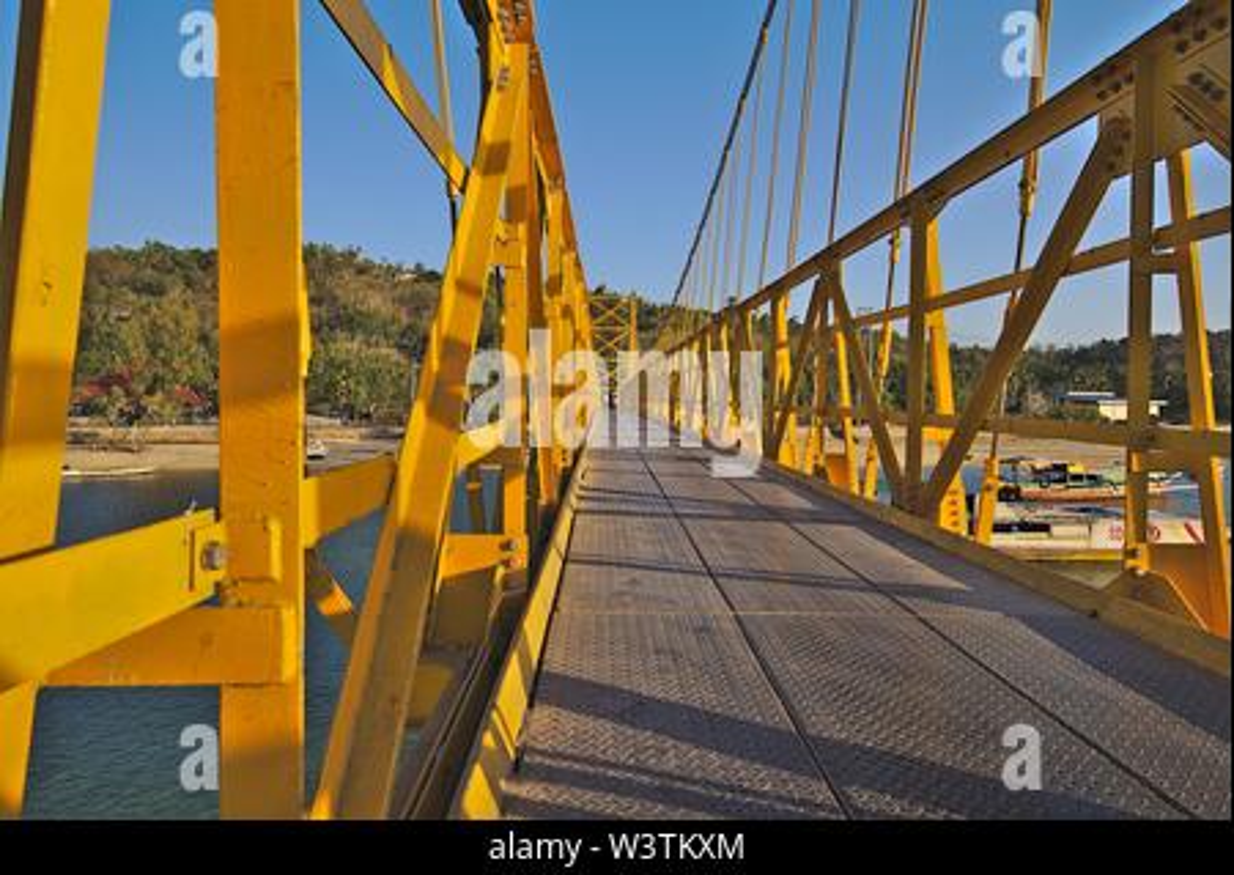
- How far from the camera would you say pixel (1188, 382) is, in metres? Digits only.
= 3.091
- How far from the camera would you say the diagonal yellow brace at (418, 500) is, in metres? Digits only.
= 2.659
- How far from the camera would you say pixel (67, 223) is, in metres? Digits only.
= 1.867
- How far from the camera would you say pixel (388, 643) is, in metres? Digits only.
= 2.505
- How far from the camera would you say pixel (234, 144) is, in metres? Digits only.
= 2.052
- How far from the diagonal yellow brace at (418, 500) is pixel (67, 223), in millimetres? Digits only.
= 1017
